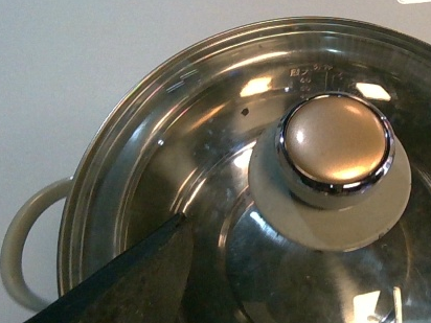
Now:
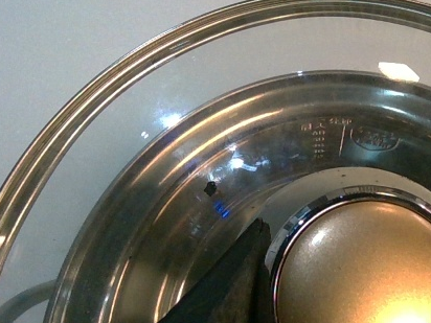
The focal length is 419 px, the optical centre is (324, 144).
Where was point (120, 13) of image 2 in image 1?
[124, 14]
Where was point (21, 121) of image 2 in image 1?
[32, 105]
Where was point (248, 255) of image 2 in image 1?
on the gripper
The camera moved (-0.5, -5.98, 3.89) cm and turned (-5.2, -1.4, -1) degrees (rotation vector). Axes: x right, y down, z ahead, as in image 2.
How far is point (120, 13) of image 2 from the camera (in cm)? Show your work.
Same point in image 1: (124, 14)
Lens distortion: small
Without the rotation = (124, 14) rotated by (5.2, 1.4, 1) degrees = (133, -31)
Disparity in y = -31 - 13 = -44 px
Pixels from centre = -31 - 144 = -175 px
Depth = (focal length * move down - pixels from centre * move ahead) / disparity = (419 * (-5.98) - (-175) * 3.89) / (-44) = (-2505.62 - (-680.75)) / (-44) = -1824.87 / (-44) = 41.5 cm
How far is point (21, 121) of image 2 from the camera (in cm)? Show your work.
Same point in image 1: (32, 105)
Lens distortion: small
Without the rotation = (32, 105) rotated by (5.2, 1.4, 1) degrees = (44, 62)
Disparity in y = 62 - 121 = -59 px
Pixels from centre = 62 - 144 = -82 px
Depth = (focal length * move down - pixels from centre * move ahead) / disparity = (419 * (-5.98) - (-82) * 3.89) / (-59) = (-2505.62 - (-318.98)) / (-59) = -2186.64 / (-59) = 37.1 cm
